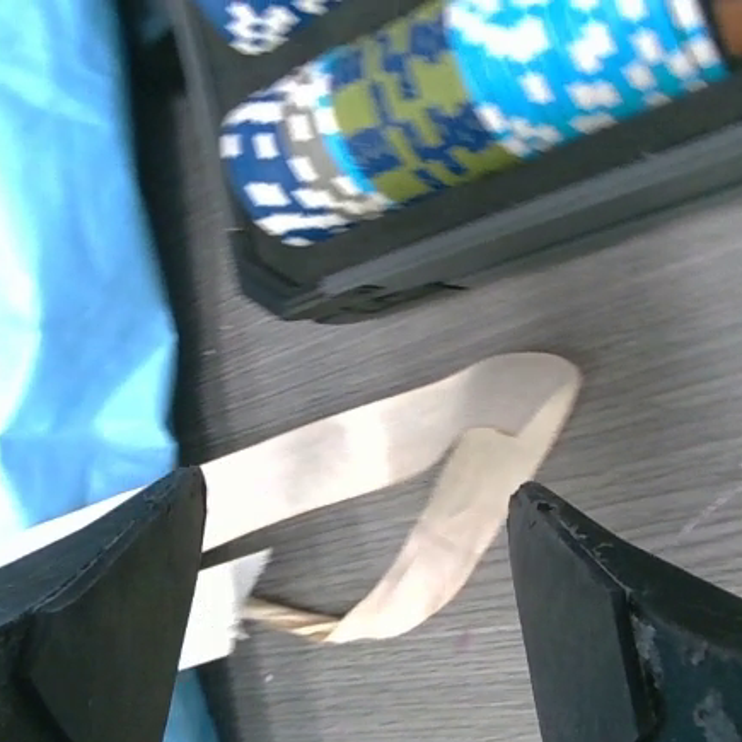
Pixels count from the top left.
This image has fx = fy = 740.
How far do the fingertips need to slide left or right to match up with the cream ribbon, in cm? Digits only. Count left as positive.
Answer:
-3.8
